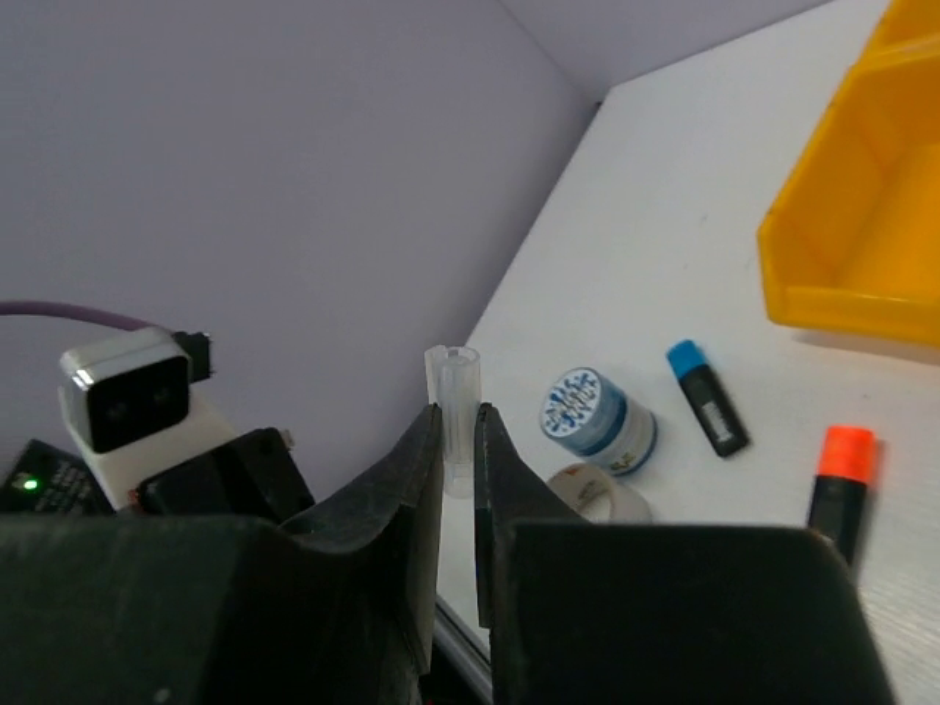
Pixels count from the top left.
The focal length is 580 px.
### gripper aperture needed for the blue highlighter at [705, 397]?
2.7 centimeters

